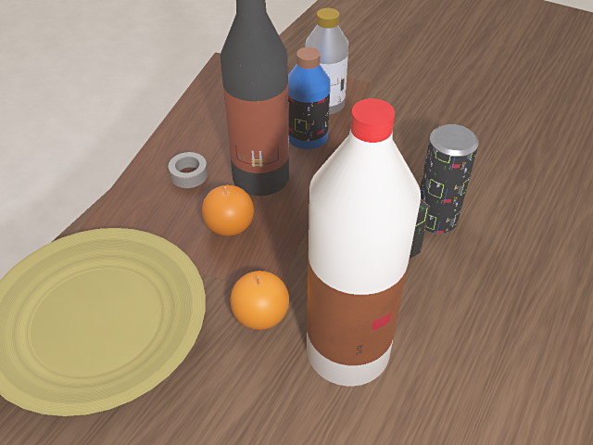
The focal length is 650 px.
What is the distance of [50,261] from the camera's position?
74.6cm

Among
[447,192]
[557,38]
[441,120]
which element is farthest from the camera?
[557,38]

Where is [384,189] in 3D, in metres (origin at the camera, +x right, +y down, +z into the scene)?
(0.065, -0.024, 0.473)

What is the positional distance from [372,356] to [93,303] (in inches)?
12.47

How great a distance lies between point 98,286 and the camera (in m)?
0.733

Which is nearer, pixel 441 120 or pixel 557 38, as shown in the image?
pixel 441 120

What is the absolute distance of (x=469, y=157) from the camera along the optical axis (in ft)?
2.299

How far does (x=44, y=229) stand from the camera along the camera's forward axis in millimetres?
1744

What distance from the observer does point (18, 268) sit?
2.407 feet

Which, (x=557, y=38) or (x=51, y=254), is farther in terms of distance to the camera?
(x=557, y=38)

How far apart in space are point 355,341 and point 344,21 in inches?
27.89

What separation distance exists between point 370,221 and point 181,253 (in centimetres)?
32.9

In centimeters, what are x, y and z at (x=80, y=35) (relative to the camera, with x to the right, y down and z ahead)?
(-80.5, -69.5, 240.3)

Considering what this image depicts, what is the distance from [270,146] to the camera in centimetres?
78.0

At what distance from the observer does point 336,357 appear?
0.618 m

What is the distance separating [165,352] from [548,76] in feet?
2.412

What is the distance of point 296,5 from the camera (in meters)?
2.553

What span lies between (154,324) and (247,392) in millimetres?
131

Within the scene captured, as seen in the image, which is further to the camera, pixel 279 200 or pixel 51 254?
pixel 279 200

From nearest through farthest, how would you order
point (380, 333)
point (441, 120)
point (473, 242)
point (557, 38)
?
1. point (380, 333)
2. point (473, 242)
3. point (441, 120)
4. point (557, 38)

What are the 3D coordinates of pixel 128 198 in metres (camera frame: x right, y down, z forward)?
(-0.217, -0.031, 0.834)

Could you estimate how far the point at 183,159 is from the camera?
0.864m

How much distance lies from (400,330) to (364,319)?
0.145 metres
